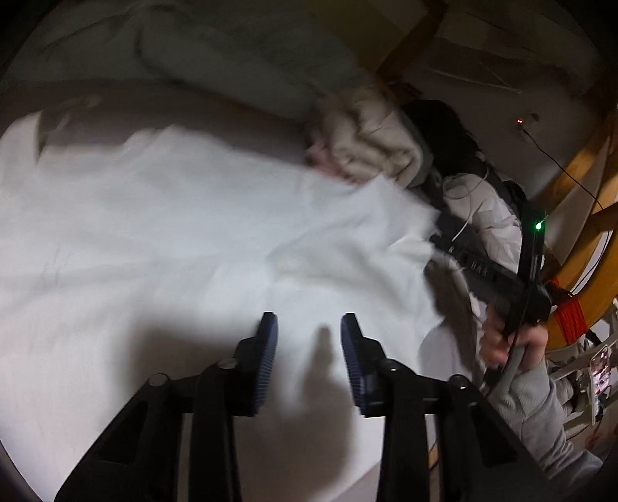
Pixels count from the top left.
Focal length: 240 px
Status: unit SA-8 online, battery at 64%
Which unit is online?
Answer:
SA-8
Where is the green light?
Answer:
The green light is on the black device above the person's hand.
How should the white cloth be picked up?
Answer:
Pinch a raised fold or edge gently
Where along the depth axis is the white garment at (185, 232), counting from the camera, in inches? Answer in JSON.
Answer:
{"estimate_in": 5.9}
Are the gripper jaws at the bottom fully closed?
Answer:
No
